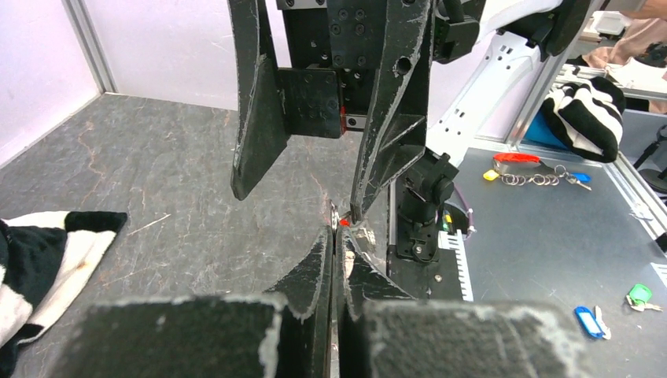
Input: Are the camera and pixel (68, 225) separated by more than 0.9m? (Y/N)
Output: N
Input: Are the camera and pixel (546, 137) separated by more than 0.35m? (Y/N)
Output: Y
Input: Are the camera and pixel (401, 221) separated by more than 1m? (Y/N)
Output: N
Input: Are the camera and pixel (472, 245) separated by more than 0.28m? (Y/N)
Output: Y
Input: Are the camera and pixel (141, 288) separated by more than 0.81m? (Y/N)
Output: N
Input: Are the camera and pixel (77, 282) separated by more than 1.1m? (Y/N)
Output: N
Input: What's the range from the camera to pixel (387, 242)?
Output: 0.573m
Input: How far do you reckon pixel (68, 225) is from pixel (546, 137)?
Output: 0.974m
